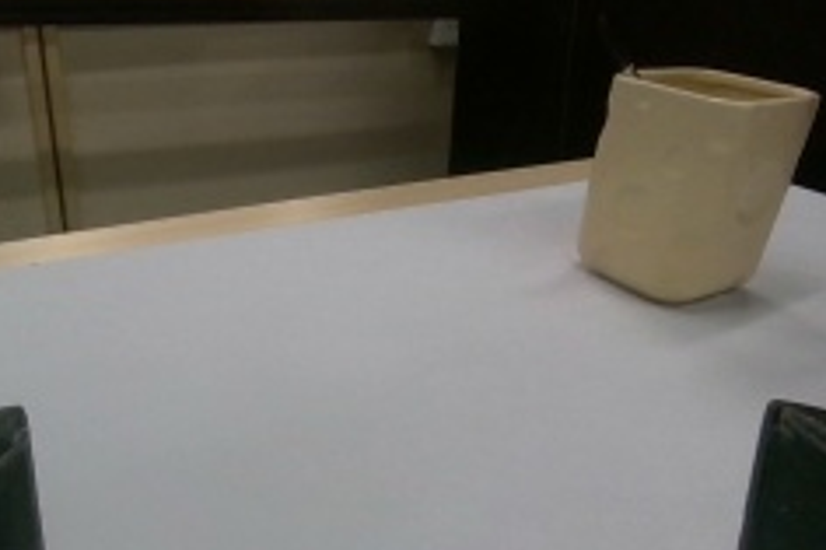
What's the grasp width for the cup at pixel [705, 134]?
Just about 9.4cm.
